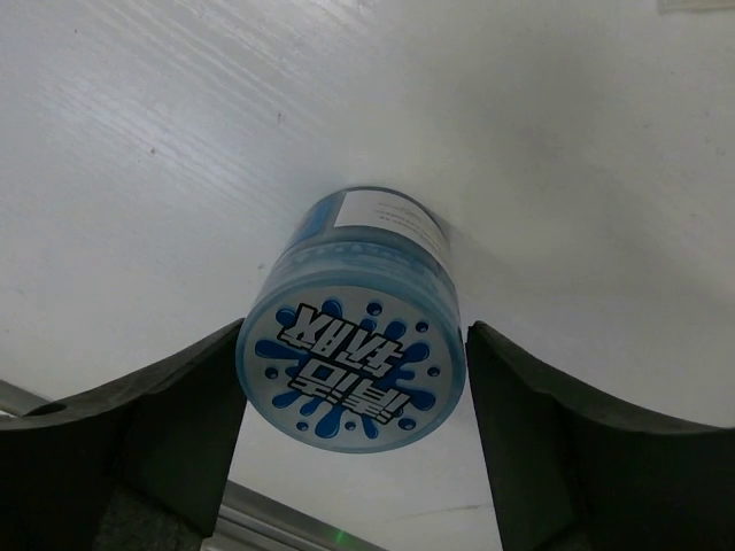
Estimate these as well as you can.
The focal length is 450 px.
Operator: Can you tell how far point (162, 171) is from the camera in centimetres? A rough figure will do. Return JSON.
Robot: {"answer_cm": 17}
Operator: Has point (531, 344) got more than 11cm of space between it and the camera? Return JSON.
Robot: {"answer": true}
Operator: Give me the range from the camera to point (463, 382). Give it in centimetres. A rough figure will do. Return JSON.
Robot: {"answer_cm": 12}
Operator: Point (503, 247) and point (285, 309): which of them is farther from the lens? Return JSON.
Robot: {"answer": "point (503, 247)"}
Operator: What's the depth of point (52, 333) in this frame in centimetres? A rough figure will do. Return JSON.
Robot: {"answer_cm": 21}
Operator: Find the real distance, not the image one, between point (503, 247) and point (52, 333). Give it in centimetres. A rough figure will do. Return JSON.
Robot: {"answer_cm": 21}
